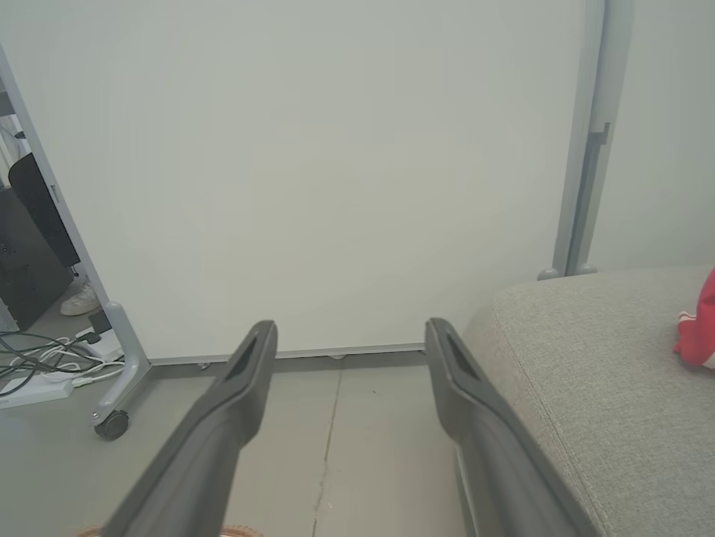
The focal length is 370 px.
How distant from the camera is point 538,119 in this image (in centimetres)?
63.3

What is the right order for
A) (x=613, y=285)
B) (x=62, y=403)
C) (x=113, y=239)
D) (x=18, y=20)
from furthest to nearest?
1. (x=62, y=403)
2. (x=113, y=239)
3. (x=18, y=20)
4. (x=613, y=285)

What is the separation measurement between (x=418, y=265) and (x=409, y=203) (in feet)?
0.419

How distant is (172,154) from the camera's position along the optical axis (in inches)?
25.63

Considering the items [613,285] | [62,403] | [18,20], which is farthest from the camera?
[62,403]

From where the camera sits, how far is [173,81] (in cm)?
60.0

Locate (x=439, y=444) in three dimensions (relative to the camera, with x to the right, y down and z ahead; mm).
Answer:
(144, 312, 659)

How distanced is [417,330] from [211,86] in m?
0.613

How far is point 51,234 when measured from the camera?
1.178 m

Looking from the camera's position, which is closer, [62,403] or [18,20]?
[18,20]

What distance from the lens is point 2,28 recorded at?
55.6 centimetres

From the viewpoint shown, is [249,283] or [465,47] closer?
[465,47]

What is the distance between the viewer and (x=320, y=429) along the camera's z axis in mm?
716

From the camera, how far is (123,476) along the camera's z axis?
2.141 ft

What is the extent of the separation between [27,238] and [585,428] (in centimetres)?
176.5

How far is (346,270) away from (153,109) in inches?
17.76

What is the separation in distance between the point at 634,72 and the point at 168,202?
2.760 feet

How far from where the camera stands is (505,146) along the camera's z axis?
2.134 ft

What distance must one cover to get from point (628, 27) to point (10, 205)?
1.802 metres

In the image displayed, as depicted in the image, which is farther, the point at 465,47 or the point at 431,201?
the point at 431,201

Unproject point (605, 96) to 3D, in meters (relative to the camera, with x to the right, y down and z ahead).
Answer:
(0.412, -0.286, 0.620)

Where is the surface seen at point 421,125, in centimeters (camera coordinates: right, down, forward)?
(10.7, -24.4, 63.5)

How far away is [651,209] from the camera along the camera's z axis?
0.694 metres
